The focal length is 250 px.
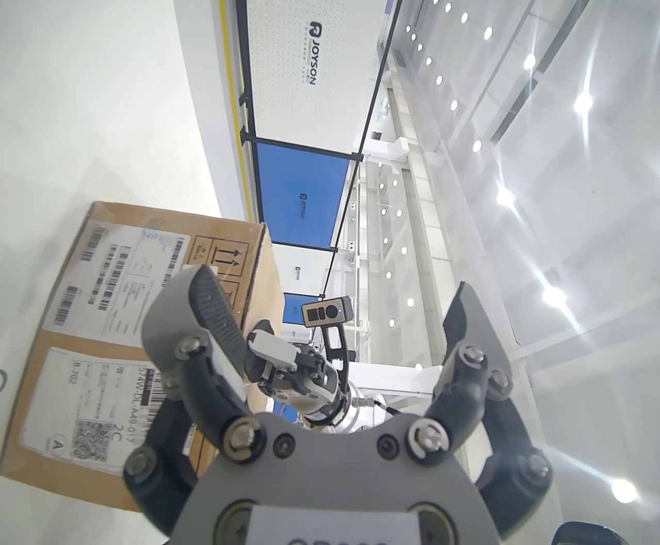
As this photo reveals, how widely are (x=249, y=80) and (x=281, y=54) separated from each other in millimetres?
333

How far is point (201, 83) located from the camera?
1451mm

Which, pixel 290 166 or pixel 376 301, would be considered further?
pixel 376 301

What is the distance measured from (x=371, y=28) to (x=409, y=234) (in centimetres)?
491.0

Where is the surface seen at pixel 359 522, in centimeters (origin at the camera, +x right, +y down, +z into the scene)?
(0.5, 5.0, 4.7)

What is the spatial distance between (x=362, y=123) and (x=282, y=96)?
0.709m

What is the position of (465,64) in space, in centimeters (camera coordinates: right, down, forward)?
(274.0, -441.2, 490.3)

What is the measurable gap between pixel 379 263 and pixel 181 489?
717.2cm

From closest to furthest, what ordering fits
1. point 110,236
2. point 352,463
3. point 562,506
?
1. point 352,463
2. point 110,236
3. point 562,506

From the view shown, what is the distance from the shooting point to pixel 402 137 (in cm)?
625.3

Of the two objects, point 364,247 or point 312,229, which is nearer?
point 312,229

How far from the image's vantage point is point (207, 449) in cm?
17.8

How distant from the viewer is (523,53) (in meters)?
3.764

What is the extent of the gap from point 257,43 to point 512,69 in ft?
15.563

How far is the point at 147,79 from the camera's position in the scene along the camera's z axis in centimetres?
25.6

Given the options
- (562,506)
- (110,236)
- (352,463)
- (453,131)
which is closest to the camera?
(352,463)

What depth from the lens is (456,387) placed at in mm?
71

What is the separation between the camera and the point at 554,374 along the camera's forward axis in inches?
134.68

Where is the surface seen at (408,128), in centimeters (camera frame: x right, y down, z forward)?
(190.3, -377.0, 633.2)

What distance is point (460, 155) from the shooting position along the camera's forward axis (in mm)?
5390

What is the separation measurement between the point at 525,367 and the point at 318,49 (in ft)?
16.414

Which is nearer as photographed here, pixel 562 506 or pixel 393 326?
pixel 562 506

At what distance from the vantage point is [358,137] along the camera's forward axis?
2.250 m
